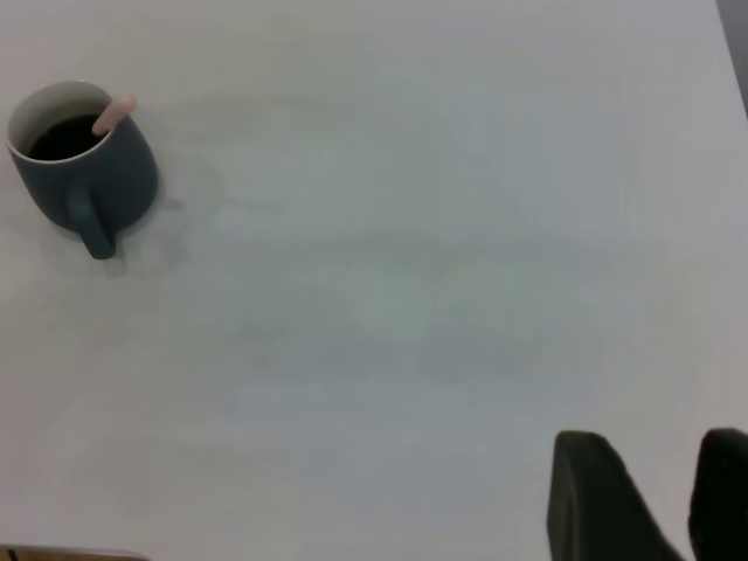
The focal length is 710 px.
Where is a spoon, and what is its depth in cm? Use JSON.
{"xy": [113, 113], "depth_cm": 50.6}
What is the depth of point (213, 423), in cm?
48.2
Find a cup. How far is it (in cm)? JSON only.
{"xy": [111, 175], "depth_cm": 52.0}
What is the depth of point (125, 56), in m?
0.654
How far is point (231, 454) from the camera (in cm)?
47.2
